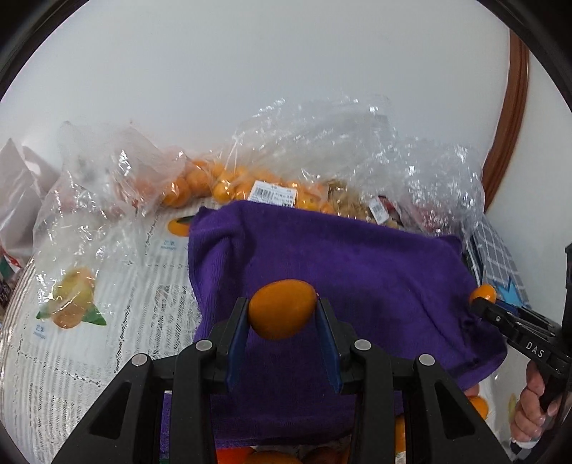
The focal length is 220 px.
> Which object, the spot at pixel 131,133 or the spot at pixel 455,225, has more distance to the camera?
the spot at pixel 455,225
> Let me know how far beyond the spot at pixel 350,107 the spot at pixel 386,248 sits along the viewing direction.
about 0.041 m
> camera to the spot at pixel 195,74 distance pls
about 0.230 m
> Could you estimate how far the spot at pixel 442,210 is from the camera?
about 0.303 m
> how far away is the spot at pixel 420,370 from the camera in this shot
about 0.060 m
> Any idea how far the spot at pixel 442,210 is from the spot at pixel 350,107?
about 0.234 m
